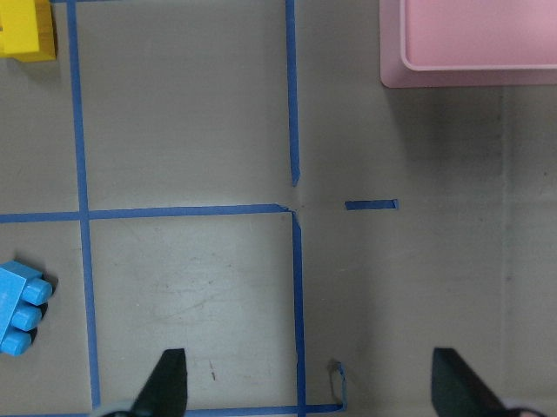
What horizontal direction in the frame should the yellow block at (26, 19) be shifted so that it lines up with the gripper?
Right.

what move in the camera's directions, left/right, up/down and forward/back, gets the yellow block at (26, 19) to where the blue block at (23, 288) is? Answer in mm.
14 mm left, 281 mm down, 20 mm forward.

